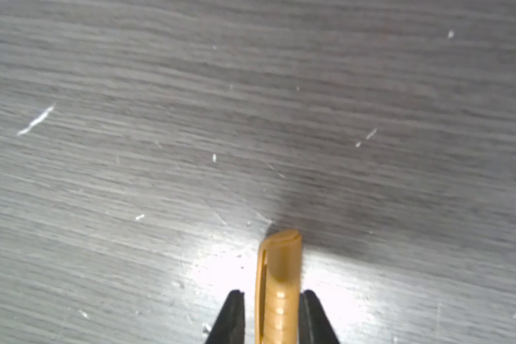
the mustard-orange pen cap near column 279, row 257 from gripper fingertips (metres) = 0.015
